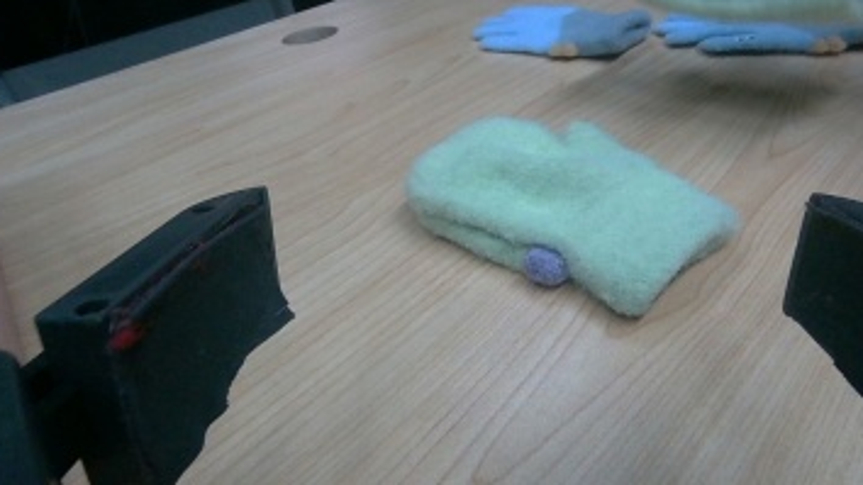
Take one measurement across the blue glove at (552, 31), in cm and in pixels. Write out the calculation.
Real size ≈ 12.8 cm
Edges: (474, 31), (647, 31)
Apparent size = 647 - 474 = 173 px
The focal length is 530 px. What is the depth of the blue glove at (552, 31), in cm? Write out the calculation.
Distance from the camera = focal length · real size / apparent size = 530 · 12.8 / 173 = 39.2 cm
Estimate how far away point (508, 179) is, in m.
0.203
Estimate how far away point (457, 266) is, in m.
0.197
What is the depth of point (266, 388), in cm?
16.0
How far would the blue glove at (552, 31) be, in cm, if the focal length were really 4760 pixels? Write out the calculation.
Distance from the camera = focal length · real size / apparent size = 4760 · 12.8 / 173 = 352.2 cm
